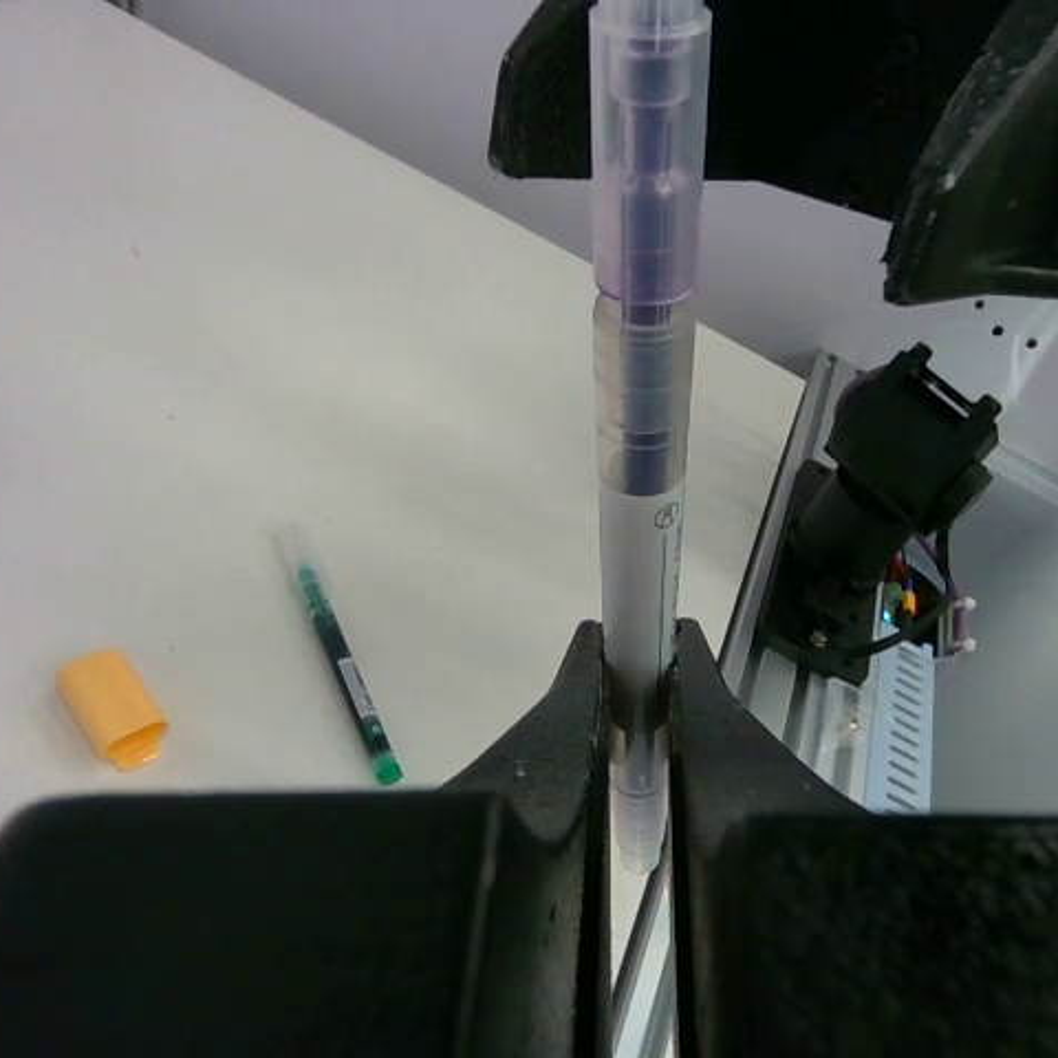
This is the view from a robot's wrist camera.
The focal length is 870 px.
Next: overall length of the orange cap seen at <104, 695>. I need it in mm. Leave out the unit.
46
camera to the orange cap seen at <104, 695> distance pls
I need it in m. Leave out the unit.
0.310
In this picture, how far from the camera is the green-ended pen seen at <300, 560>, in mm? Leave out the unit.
408
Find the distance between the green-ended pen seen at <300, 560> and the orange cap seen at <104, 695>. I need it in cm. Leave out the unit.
11.2
